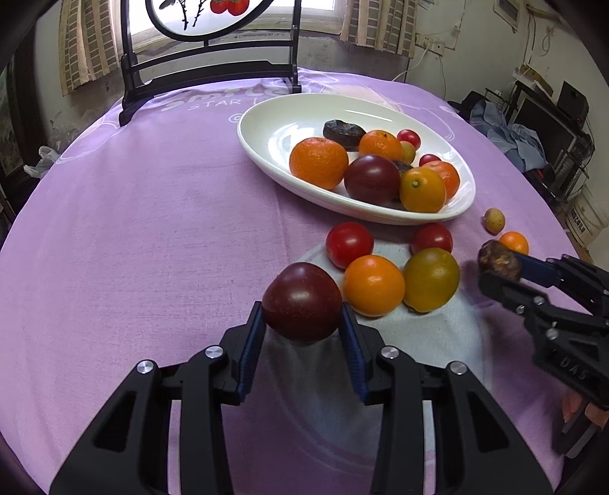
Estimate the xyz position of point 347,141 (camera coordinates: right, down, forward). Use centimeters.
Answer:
(4.8, -11.3, 22.0)

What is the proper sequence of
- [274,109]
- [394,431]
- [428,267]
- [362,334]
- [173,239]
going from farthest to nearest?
[274,109]
[173,239]
[428,267]
[362,334]
[394,431]

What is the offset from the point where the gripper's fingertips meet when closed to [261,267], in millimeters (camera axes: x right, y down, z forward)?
(-25, -24, 17)

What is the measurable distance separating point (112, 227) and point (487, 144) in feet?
2.084

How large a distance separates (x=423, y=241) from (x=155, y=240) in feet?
0.642

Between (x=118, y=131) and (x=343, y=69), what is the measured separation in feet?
3.304

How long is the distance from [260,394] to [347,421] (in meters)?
0.047

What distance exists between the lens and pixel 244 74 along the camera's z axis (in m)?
0.354

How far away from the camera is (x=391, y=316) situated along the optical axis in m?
0.134

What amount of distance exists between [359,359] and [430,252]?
0.085 m

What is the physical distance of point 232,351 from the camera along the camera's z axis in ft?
0.262

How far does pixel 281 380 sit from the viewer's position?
10.9 centimetres

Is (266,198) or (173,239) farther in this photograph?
(266,198)

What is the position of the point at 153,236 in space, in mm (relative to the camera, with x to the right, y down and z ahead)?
(-114, -11, 154)

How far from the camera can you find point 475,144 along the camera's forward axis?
31.8 cm

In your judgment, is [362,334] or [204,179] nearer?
[362,334]

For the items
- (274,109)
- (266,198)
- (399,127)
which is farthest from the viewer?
(399,127)

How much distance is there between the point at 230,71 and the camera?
1.130 feet

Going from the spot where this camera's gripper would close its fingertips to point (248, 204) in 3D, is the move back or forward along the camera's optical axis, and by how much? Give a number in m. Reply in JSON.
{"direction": "forward", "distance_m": 0.049}

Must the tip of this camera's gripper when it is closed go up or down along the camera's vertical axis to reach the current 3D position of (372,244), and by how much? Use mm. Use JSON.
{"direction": "up", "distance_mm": 39}

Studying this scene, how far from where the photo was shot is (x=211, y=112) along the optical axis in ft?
0.939

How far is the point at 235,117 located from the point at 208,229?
209 mm

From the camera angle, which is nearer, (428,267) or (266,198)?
(428,267)

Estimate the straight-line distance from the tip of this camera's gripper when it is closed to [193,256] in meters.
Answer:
0.081

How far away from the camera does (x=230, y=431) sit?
8.8 cm

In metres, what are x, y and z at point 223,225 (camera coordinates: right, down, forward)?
(-0.058, -0.019, 0.166)

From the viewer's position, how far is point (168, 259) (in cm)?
14.5
